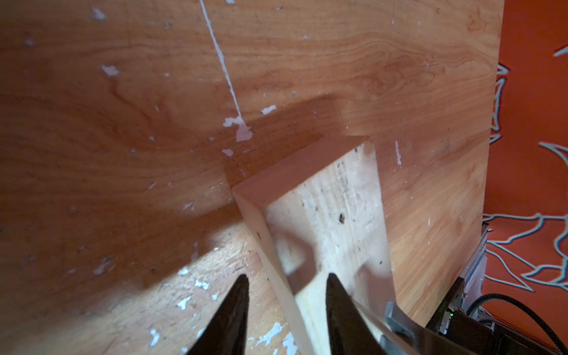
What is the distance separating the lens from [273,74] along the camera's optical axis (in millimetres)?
118

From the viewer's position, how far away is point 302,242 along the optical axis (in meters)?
0.09

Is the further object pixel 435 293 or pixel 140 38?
pixel 435 293

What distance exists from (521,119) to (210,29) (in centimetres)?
65.9

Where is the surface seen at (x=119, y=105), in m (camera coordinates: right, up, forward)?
(-0.068, 0.025, 0.081)

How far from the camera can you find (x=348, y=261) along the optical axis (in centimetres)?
11.5

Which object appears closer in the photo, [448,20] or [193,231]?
[193,231]

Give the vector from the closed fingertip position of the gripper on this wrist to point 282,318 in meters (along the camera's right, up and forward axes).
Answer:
(-0.003, -0.050, 0.050)

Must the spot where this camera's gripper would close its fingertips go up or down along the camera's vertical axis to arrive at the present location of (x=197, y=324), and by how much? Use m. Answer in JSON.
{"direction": "down", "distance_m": 0.029}

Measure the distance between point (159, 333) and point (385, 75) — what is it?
0.771 ft

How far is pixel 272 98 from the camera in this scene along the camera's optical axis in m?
0.12

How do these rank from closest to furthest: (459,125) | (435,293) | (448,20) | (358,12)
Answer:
1. (358,12)
2. (448,20)
3. (459,125)
4. (435,293)

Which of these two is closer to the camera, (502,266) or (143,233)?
(143,233)

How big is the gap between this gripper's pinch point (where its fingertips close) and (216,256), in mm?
43

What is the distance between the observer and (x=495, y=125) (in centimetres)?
47.7

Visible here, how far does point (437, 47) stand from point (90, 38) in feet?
1.03

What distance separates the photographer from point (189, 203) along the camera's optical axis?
10.0 centimetres

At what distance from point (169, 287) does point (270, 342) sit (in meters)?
0.09

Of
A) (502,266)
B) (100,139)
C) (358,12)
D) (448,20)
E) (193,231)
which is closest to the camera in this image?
(100,139)

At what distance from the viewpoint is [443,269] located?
1.137 ft

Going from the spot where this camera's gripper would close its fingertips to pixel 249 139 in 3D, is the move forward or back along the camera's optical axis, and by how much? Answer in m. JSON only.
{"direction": "forward", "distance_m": 0.019}

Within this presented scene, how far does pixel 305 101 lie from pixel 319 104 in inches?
0.52

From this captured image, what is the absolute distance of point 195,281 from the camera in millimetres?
106

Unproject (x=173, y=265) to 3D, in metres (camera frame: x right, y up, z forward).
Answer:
(-0.057, -0.044, 0.099)

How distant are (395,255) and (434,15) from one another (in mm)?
259

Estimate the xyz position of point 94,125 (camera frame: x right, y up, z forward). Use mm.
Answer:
(-75, 17, 77)

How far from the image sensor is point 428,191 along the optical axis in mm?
270
